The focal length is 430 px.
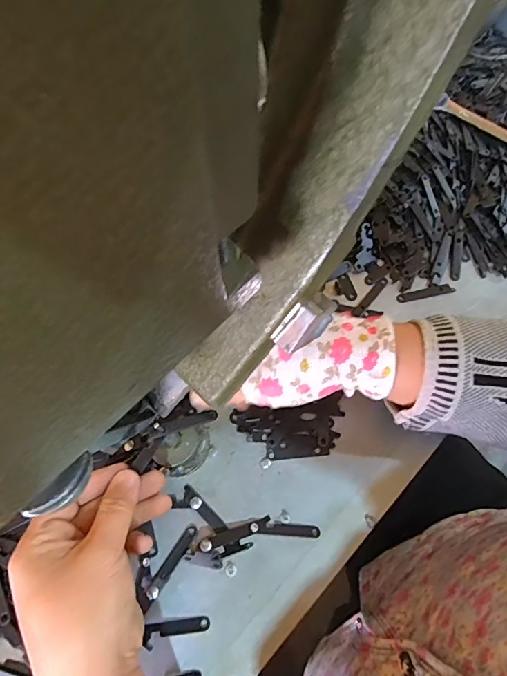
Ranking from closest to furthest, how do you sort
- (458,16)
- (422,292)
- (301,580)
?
1. (458,16)
2. (301,580)
3. (422,292)

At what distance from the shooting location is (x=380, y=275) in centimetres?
39.8

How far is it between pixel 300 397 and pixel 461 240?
25.7 centimetres

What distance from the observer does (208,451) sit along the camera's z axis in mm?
339

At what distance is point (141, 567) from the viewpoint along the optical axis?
0.992ft

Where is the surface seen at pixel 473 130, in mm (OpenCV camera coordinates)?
(234, -220, 452)

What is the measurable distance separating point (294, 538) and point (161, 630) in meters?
0.109

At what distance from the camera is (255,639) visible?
29.3cm

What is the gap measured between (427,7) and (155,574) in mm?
340

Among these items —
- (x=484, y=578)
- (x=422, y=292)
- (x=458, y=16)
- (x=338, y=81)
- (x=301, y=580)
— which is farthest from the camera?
(x=422, y=292)

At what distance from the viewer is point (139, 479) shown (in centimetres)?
28.1

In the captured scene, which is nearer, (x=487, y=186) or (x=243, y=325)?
(x=243, y=325)

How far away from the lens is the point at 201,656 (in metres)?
0.289

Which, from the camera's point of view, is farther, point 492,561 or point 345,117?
point 492,561

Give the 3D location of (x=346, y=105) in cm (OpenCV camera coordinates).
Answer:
(2.5, -6.3, 11.5)

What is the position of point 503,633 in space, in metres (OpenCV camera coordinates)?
(0.129, 0.153, 0.220)

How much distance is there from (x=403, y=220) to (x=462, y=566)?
298 millimetres

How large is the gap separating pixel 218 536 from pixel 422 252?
30.7 centimetres

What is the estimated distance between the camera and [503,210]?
1.357ft

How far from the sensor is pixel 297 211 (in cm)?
13.4

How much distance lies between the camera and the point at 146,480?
284mm

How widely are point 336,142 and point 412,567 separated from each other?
39.9 cm
